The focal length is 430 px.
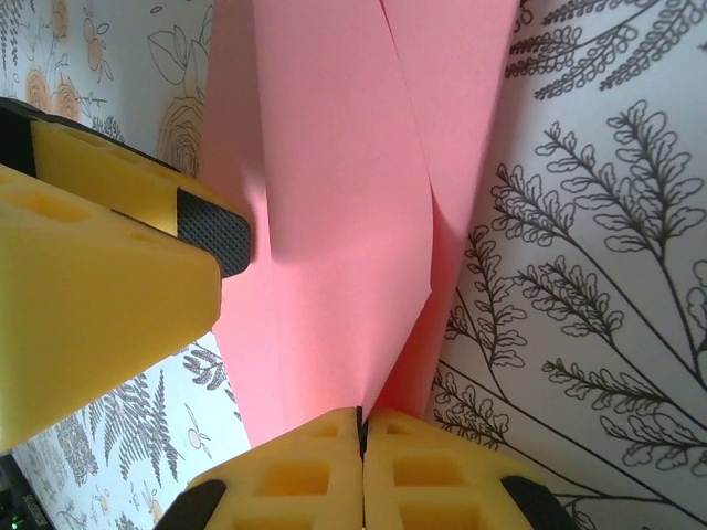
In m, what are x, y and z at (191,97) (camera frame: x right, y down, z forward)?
(-0.051, -0.051, 0.132)

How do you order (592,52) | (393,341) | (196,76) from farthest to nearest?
1. (196,76)
2. (393,341)
3. (592,52)

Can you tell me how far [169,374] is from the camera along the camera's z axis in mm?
170

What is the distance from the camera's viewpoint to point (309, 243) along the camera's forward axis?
10.0 cm

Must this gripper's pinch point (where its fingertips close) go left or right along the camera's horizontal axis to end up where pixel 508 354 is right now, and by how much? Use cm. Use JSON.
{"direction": "right", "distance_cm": 2.7}

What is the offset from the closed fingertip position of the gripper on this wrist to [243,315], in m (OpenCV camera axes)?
(-0.035, -0.020, 0.036)

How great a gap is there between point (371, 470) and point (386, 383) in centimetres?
2.8

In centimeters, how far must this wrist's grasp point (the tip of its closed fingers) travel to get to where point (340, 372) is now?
1.4

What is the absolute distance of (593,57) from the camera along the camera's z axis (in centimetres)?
6.3

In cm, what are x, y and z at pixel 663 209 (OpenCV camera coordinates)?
(4.4, -0.8, 6.1)

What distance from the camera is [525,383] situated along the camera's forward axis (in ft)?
0.254

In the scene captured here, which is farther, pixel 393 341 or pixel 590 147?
pixel 393 341

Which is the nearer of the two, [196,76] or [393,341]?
[393,341]

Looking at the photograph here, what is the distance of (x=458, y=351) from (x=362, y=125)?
1.93 inches

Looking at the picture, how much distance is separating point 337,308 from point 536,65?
0.061 meters

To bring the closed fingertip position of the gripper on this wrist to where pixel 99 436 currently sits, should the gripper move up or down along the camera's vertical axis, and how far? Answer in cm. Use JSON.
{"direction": "down", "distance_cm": 6.0}

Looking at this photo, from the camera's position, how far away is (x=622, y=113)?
62mm

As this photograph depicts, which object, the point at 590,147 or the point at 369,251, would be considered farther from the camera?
the point at 369,251

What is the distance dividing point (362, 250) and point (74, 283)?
52 millimetres

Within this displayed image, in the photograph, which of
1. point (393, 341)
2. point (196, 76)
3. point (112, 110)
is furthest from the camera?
point (112, 110)

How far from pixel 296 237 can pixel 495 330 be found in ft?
0.163

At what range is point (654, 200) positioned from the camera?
6.1 centimetres

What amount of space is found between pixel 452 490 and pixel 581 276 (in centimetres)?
3.9

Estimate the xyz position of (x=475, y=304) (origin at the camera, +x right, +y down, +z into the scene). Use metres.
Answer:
(0.022, 0.007, 0.082)

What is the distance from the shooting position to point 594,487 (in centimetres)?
7.2

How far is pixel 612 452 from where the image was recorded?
0.229 ft

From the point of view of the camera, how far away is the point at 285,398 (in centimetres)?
11.7
